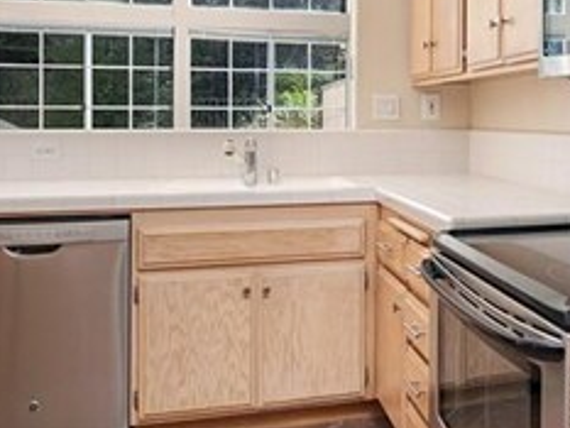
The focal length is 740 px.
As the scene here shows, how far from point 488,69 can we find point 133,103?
4546mm

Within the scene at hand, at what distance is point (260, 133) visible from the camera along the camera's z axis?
326 centimetres

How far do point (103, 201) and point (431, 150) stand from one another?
146 centimetres

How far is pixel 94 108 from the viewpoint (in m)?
6.47

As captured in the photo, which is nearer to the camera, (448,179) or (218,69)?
(448,179)

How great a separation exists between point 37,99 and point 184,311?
13.9ft

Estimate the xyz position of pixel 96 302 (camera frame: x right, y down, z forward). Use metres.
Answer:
(-0.61, 0.28, 2.71)

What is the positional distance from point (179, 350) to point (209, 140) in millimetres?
960

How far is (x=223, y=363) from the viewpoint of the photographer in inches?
109

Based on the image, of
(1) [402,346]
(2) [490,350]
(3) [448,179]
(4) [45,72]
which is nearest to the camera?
(2) [490,350]

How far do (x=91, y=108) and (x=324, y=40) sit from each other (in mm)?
2052

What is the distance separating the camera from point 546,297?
121 cm

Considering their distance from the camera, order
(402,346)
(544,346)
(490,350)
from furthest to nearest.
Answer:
(402,346), (490,350), (544,346)

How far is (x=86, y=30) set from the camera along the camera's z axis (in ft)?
20.9

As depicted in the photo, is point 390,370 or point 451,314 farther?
point 390,370

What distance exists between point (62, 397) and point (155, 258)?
549 millimetres

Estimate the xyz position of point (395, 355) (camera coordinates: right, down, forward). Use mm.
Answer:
(380, 469, 2513)

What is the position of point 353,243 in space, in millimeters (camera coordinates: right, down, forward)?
(267, 104, 2778)

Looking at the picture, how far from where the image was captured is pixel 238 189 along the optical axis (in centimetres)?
278

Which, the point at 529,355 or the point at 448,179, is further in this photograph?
the point at 448,179

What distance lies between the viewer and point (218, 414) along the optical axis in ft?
9.32

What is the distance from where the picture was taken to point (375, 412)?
299cm

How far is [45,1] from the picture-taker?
6.28m
